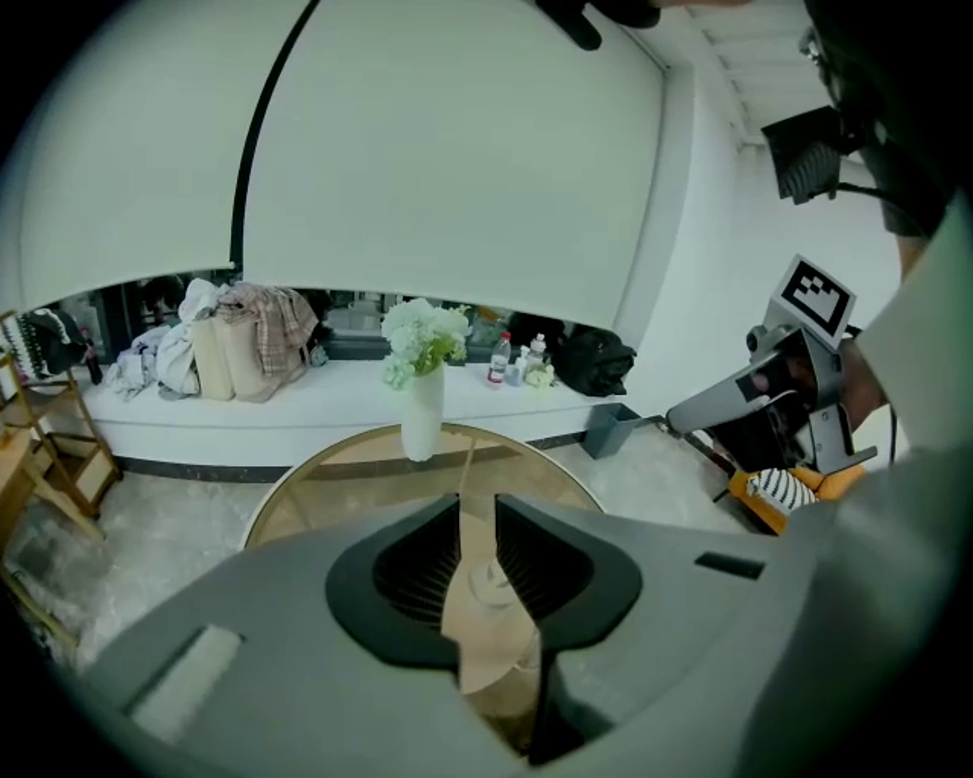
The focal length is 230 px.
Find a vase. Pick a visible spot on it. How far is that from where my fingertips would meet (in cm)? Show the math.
Where the fingertips would meet: pixel (498, 490), depth: about 11.0 cm
Vase: pixel (418, 415), depth: about 37.0 cm
Forward = object depth - fingertip depth = 37.0 - 11.0 = 26.0 cm
Right of the fingertips: about -11.3 cm
Down from the fingertips: about -0.3 cm
Distance = sqrt(forward^2 + right^2 + down^2) = sqrt(26.0^2 + (-11.3)^2 + (-0.3)^2) = 28.4 cm
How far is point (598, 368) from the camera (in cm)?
96.7
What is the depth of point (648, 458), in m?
1.24
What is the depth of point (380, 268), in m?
0.67
